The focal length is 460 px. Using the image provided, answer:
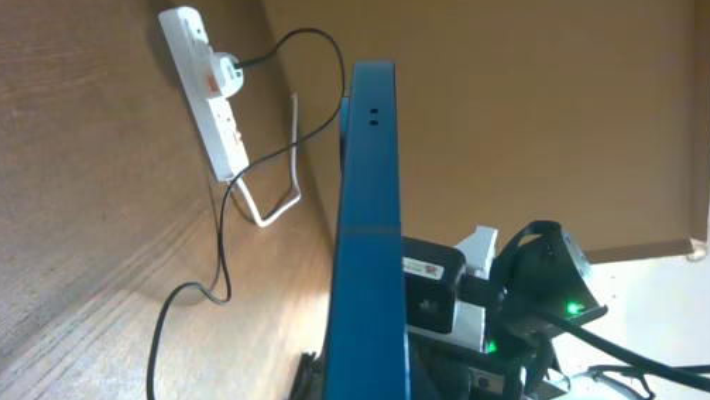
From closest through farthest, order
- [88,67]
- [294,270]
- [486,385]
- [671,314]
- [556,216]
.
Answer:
[486,385], [88,67], [294,270], [556,216], [671,314]

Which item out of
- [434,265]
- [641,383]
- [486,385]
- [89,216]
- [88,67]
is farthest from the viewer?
[641,383]

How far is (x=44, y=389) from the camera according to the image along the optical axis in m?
0.308

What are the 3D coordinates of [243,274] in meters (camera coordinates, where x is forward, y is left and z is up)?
(0.607, 0.145, -0.098)

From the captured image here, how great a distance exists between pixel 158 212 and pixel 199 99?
16.1 centimetres

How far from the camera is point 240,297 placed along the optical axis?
59.2cm

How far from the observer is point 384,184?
94mm

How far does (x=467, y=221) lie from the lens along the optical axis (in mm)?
985

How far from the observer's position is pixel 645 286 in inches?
99.91

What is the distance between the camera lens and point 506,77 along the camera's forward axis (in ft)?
2.813

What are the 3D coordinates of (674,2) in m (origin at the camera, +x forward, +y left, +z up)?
(0.765, -0.555, 0.344)

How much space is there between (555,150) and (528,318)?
2.277 feet

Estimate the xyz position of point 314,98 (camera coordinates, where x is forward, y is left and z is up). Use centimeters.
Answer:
(94.5, 8.2, 20.7)

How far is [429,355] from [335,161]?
2.535 ft

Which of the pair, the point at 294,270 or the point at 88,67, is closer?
the point at 88,67

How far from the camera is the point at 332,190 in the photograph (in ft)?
3.324

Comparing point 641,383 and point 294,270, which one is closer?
point 641,383

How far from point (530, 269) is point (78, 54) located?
39.8cm

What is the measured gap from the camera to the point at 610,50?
808 mm

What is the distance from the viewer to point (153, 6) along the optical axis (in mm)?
518

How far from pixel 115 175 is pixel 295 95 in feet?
1.900

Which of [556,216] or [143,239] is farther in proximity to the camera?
[556,216]

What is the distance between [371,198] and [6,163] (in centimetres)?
32.4
